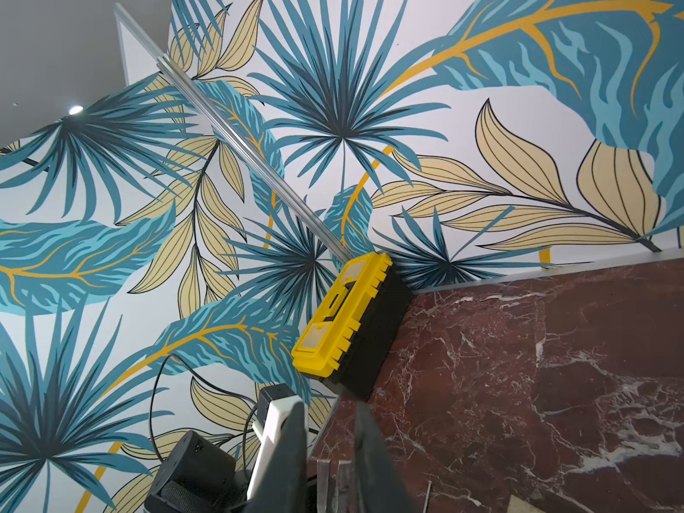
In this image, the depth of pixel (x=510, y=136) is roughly 50.0 centimeters.
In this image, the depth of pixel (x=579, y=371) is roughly 44.4 centimeters.
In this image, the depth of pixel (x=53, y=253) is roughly 57.9 centimeters.
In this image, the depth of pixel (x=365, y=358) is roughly 72.0 centimeters.
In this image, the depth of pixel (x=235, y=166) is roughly 84.1 centimeters.
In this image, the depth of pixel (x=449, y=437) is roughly 50.9 centimeters.
